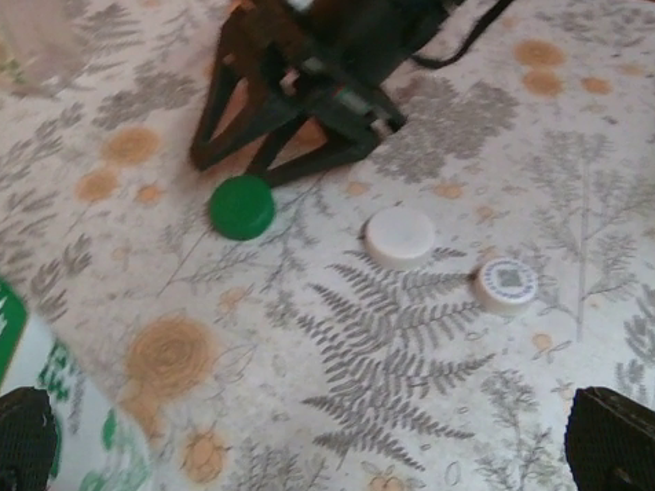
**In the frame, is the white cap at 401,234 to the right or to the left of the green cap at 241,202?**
Right.

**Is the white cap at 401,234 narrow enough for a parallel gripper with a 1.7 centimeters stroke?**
No.

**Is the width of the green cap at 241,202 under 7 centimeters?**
Yes.

